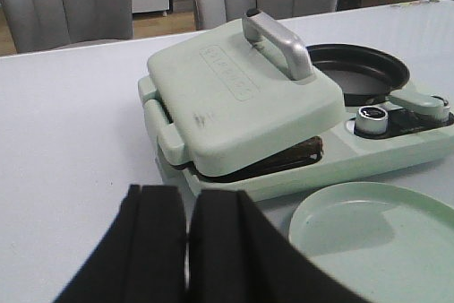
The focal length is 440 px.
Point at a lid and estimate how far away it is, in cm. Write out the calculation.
Location: (242, 99)
Edges: (153, 130), (310, 61)
Size in the image = √((310 - 153)² + (130 - 61)²) = 171 px
Real size ≈ 18.3 cm
Depth = focal length · real size / size in the image = 440 · 18.3 / 171 = 47.1 cm
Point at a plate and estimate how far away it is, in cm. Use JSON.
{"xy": [393, 243], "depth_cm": 42.9}
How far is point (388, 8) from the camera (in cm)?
106.0
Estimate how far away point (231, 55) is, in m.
0.540
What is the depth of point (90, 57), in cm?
86.9
